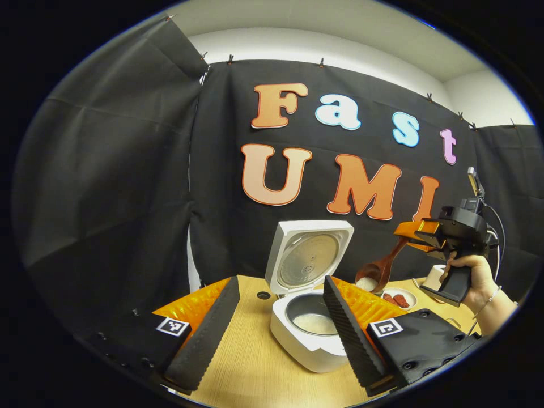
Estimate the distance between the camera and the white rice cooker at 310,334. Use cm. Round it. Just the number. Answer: 32
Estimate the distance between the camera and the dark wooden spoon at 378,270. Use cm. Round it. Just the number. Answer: 28
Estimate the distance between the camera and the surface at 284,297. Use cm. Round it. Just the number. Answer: 46
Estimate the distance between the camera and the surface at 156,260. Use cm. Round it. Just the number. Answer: 65
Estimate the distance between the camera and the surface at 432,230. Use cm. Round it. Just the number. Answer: 18
